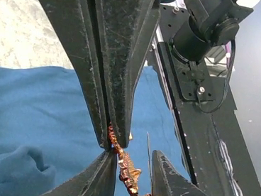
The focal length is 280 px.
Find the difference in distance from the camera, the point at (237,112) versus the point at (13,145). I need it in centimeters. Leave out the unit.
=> 15.9
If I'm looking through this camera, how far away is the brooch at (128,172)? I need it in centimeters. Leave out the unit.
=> 12.3
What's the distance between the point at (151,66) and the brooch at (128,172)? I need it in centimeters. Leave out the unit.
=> 34.2
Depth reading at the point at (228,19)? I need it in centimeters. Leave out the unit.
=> 38.1
